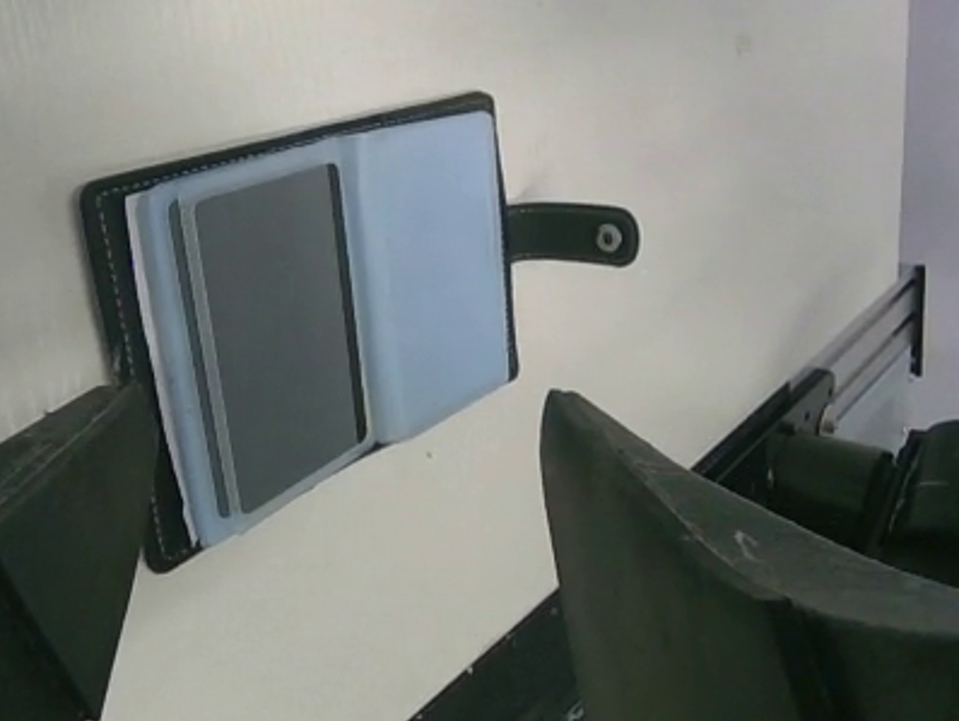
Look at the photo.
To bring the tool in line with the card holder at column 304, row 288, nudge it left.
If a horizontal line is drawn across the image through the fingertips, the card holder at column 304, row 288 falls above it.
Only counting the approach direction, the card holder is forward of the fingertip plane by 8.8 centimeters.
